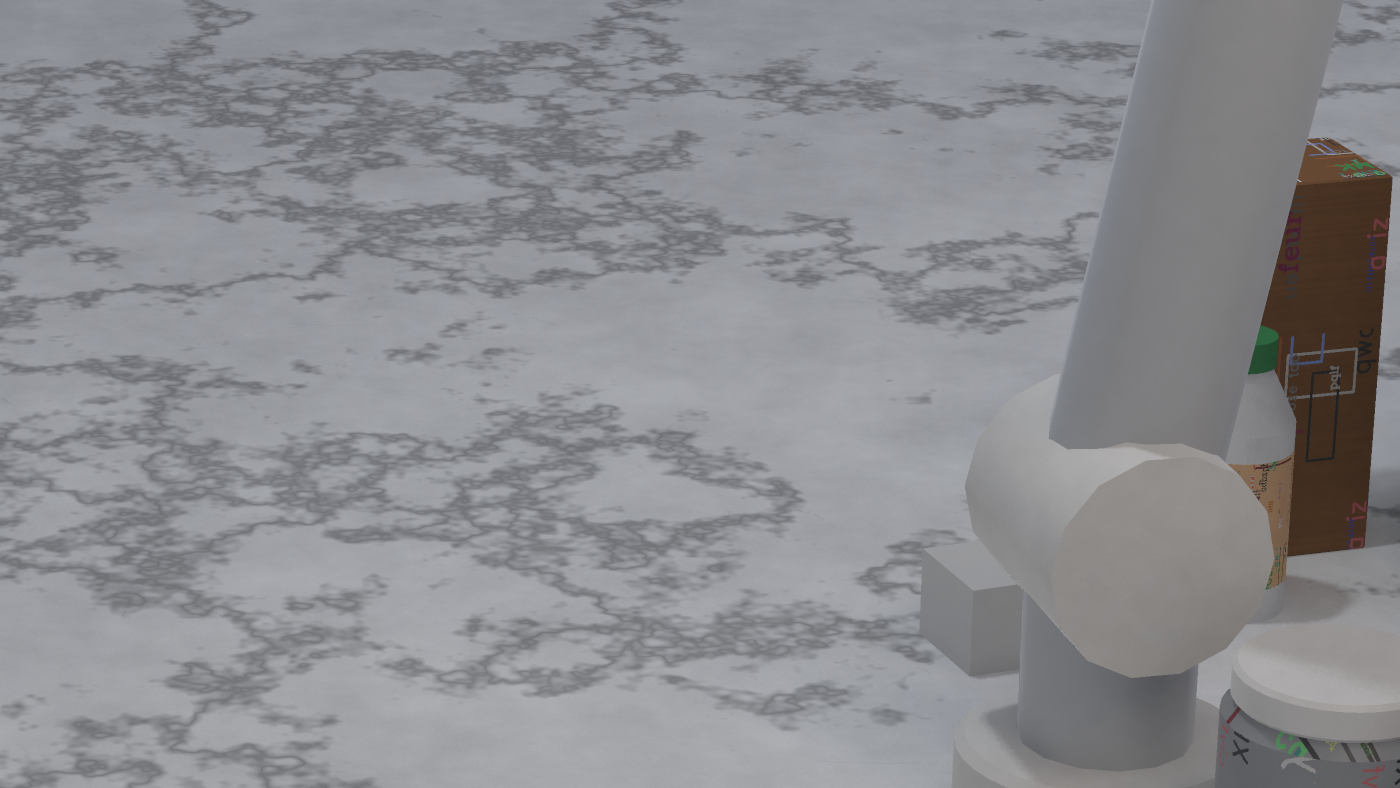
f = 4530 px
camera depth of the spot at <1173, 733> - 6 feet
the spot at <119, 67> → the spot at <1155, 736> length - 4 feet
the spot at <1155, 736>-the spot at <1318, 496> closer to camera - the spot at <1155, 736>
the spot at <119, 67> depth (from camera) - 9 feet
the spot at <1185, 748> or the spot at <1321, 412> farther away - the spot at <1321, 412>
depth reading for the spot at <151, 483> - 7 feet
